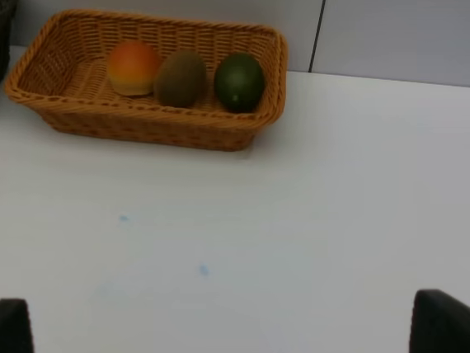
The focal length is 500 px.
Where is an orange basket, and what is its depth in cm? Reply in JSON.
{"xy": [148, 124], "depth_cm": 52.6}
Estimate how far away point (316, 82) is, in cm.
65.6
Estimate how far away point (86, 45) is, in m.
0.649
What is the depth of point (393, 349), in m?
0.404
